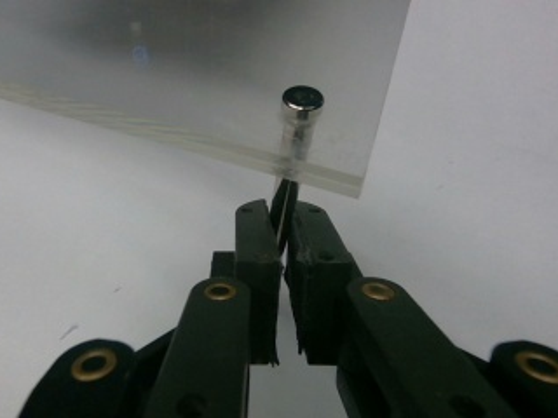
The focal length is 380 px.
Operator: The capped standoff located at (302, 98) and the point at (367, 246): distance? Reply in plain English.
Robot: The actual distance between the capped standoff located at (302, 98) and the point at (367, 246) is close to 0.068 m.
Operator: For this image, determine the depth of the point at (131, 328). Reply in plain English.
Robot: Seen from the camera, the point at (131, 328) lies at a depth of 0.117 m.
Operator: What depth does the camera see the point at (412, 291) at? Reply in plain English.
Robot: The distance from the camera to the point at (412, 291) comes out to 0.125 m.
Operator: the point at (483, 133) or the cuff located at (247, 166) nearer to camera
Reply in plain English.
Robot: There isn't a cuff in this view.
